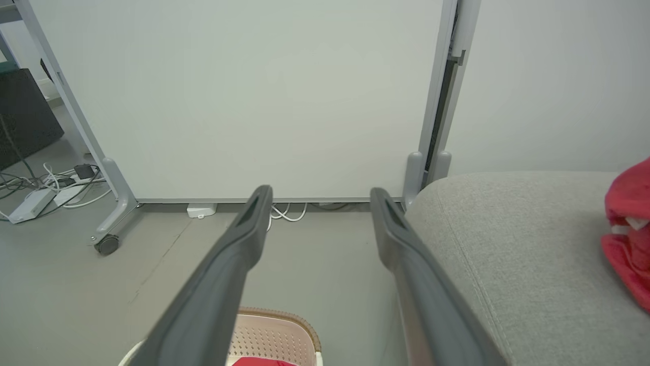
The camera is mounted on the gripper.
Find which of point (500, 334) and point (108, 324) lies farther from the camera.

point (108, 324)

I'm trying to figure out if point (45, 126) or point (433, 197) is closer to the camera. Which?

point (433, 197)

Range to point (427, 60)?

about 22.6 inches

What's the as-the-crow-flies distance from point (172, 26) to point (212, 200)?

about 20.2 inches

